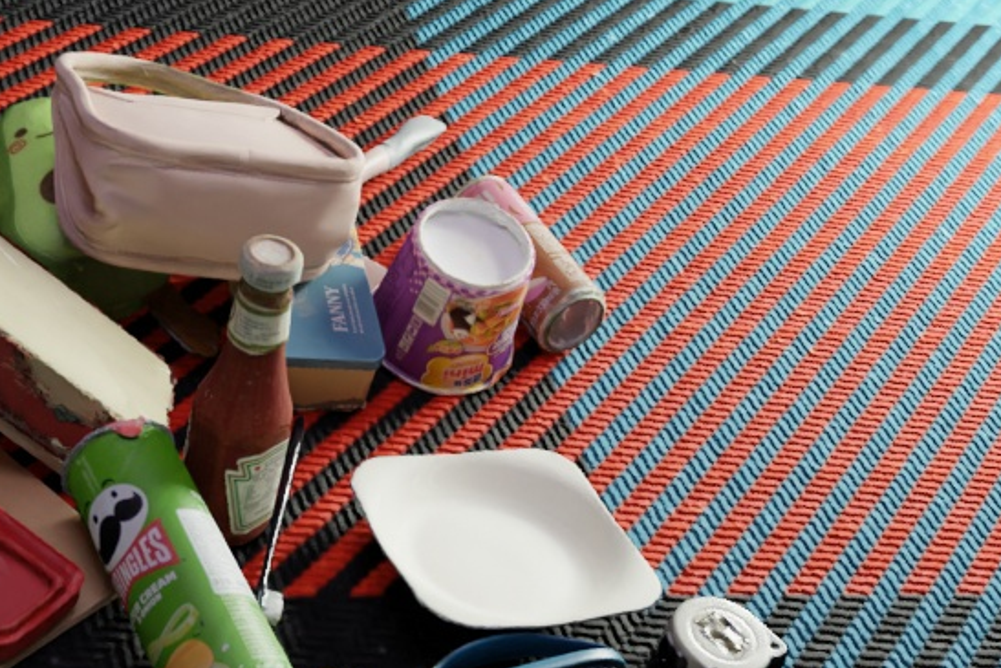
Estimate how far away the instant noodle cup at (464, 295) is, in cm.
114.8
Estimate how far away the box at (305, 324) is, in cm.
114.4
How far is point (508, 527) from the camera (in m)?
1.01
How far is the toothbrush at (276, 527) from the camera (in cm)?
103.8
